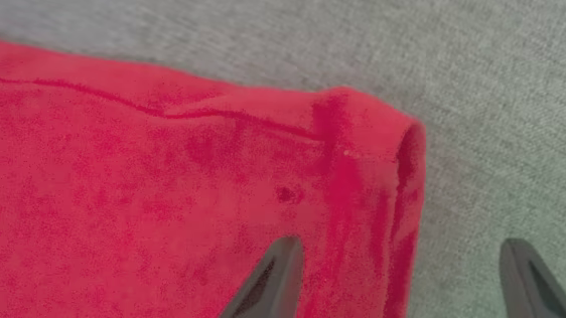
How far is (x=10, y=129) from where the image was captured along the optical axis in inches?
5.28

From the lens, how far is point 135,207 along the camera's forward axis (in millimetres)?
130

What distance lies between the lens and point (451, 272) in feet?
0.419

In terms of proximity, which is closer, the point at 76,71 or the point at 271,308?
the point at 271,308

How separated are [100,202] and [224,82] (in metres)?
0.042

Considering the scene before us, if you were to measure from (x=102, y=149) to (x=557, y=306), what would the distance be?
10.8cm

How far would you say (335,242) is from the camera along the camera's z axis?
4.75 inches

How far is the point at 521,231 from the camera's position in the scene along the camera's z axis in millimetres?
127

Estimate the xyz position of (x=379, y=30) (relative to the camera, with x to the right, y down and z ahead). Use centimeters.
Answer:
(2.6, -3.6, 13.6)

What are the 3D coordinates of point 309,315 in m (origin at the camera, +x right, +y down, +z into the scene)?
(0.006, 0.038, 0.120)

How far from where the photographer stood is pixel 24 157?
133 millimetres

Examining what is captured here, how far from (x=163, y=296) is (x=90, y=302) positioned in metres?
0.017

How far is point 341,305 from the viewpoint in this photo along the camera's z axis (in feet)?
0.392

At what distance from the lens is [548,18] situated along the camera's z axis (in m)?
0.134

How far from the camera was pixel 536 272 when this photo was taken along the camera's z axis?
0.292 ft

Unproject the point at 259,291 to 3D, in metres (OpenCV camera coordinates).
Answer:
(-0.004, 0.024, 0.091)

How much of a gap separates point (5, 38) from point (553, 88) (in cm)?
14.8

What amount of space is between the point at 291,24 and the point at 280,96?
0.024 m

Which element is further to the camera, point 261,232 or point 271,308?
point 261,232

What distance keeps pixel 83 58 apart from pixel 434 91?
9.1 cm
